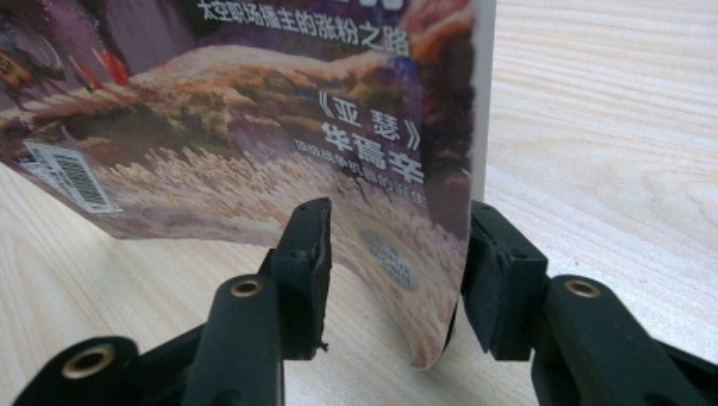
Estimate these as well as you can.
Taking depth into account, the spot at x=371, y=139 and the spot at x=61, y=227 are 21.9 cm apart.
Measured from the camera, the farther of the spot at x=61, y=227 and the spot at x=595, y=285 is the spot at x=61, y=227.
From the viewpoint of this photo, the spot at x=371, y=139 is 7.2 cm away.
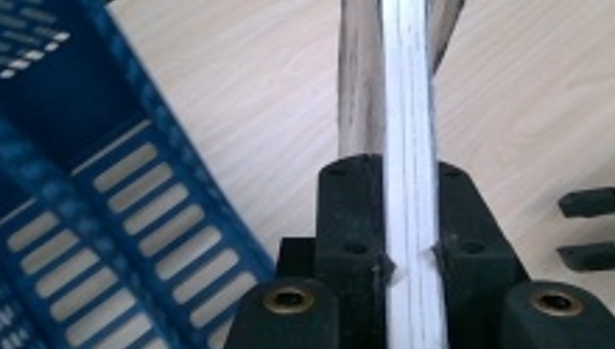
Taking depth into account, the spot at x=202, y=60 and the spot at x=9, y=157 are 26.0 cm apart.
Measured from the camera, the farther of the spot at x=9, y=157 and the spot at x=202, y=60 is the spot at x=202, y=60.
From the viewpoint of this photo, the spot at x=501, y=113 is 52.5 cm away.
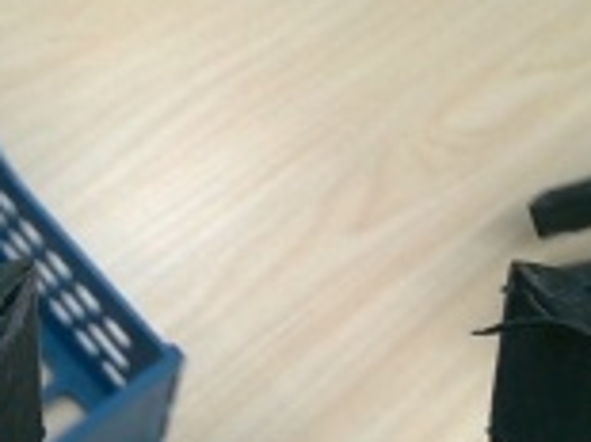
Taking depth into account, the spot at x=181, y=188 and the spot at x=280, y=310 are 8.0 cm apart.
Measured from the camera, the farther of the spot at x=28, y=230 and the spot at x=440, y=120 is the spot at x=440, y=120.
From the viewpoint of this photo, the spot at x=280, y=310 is 37.9 cm away.
